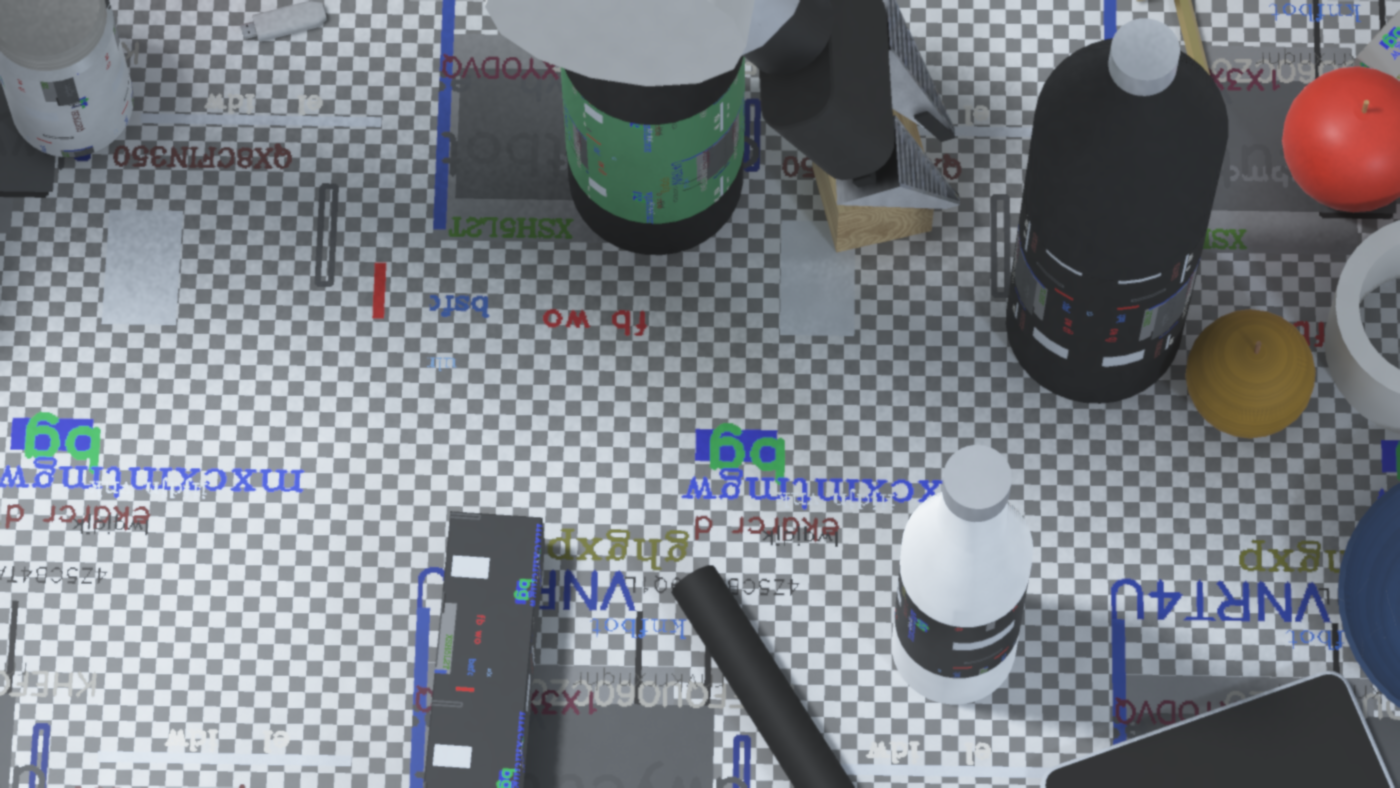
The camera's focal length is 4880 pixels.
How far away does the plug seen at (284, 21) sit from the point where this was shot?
2.48 meters.

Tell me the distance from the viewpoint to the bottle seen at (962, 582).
2.20 meters.

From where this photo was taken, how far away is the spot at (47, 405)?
2.41 meters.

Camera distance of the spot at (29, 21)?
2.36 meters.

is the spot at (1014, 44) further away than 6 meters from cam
No.

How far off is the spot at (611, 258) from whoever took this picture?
2.43 meters.

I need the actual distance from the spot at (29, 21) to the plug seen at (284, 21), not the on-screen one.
0.16 meters.

